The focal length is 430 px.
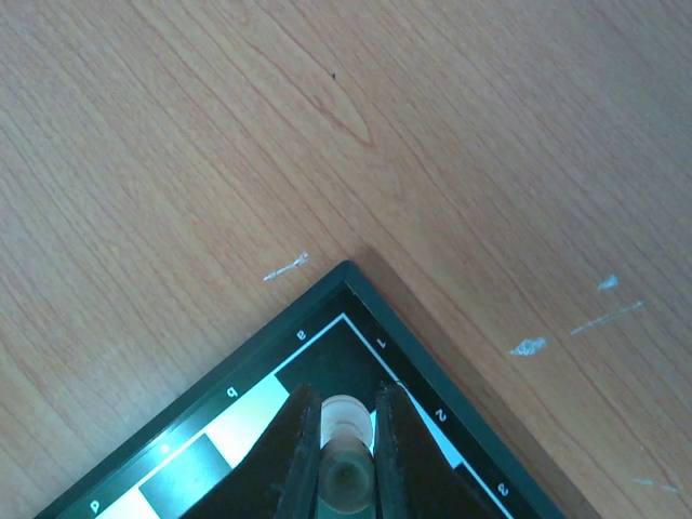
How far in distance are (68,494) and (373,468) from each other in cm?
13.0

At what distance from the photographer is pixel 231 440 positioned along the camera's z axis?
0.147 meters

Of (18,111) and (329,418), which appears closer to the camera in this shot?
(329,418)

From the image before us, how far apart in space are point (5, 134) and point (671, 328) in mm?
278

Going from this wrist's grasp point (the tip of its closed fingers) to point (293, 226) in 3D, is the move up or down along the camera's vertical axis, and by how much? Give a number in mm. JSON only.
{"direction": "up", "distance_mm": 47}

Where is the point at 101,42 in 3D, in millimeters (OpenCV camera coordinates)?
(-105, -92, 179)

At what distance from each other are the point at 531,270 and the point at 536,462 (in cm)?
7.1

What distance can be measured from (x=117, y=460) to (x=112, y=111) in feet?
0.450

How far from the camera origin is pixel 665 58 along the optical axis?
0.534 ft

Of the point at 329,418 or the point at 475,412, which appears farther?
the point at 475,412

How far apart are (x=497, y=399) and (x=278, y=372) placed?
0.082m

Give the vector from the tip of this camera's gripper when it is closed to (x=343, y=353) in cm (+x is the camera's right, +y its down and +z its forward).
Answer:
(-0.2, -0.1, 5.1)

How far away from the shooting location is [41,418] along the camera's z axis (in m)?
0.169

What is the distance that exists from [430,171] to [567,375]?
93 mm

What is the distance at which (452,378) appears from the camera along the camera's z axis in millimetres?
160

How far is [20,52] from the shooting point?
181mm

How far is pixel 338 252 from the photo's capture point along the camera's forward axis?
0.544 feet

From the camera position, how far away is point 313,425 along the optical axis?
0.074 meters

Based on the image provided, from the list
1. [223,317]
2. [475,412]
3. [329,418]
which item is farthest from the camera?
[223,317]

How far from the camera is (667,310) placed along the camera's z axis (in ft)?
0.512

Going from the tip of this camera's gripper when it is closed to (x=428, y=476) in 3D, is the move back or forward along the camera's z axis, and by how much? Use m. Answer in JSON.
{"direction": "back", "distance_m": 0.038}

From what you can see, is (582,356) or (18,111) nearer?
(582,356)

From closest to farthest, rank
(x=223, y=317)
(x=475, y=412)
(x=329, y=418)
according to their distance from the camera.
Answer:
(x=329, y=418), (x=475, y=412), (x=223, y=317)

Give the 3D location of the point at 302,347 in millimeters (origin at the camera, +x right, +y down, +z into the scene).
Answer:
(-16, 31, 148)

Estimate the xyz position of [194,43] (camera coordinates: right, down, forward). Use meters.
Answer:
(-0.064, -0.090, 0.176)

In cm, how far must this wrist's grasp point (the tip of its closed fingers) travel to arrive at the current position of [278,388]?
5.9

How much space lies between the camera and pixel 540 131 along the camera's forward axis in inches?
6.45
